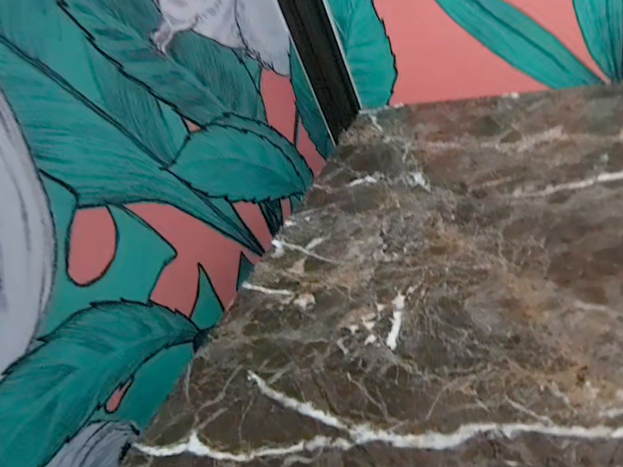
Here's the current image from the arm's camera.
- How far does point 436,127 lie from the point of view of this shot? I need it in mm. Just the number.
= 455
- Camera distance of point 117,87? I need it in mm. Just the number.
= 378
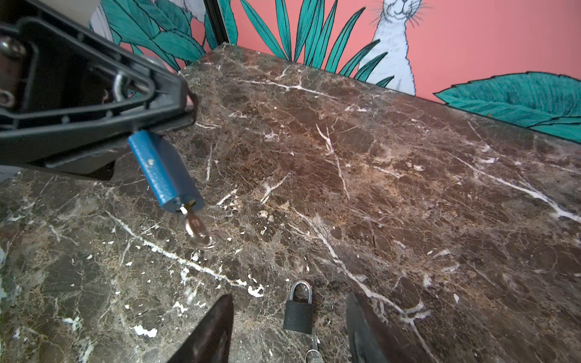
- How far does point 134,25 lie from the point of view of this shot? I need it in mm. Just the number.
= 506
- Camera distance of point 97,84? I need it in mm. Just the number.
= 113
